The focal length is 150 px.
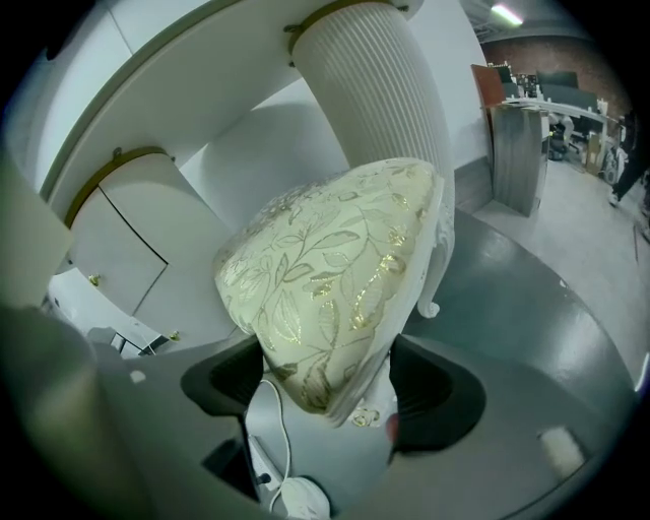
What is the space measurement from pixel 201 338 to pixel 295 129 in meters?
0.774

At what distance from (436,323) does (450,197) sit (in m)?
0.341

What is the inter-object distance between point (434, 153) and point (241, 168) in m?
0.672

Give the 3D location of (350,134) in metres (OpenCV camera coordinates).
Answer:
(0.056, -0.274, 0.279)

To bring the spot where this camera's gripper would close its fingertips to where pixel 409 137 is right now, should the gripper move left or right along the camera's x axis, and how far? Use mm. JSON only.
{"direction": "right", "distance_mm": 170}

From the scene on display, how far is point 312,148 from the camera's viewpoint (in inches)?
22.17

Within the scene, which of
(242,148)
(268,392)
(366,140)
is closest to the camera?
(366,140)

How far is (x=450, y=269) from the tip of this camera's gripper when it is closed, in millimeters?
527

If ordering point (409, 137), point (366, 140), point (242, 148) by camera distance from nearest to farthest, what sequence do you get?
1. point (409, 137)
2. point (366, 140)
3. point (242, 148)

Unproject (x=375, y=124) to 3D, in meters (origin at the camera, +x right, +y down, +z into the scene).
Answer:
(0.096, -0.259, 0.230)

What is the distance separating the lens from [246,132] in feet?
1.544

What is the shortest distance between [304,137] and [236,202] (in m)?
0.407

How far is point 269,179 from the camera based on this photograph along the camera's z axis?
0.594 meters

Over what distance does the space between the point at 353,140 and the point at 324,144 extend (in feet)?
1.183

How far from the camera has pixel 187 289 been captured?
0.847ft

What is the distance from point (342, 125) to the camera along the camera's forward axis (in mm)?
273

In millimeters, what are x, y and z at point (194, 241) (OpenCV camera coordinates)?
(-294, -41, 283)

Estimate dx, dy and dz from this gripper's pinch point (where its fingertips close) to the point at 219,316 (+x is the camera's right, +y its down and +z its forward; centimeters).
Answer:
(-24.5, 8.4, 20.7)

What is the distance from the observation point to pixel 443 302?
376mm

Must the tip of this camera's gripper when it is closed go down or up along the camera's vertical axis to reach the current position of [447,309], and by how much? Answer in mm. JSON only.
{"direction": "down", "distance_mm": 89}

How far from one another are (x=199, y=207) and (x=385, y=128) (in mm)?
464

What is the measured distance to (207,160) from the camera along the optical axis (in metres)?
0.486

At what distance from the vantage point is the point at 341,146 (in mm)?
344

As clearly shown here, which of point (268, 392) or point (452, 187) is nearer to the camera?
point (452, 187)

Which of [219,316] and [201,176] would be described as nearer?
[219,316]

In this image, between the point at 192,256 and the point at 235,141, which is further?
the point at 235,141

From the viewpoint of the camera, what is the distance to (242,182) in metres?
0.572
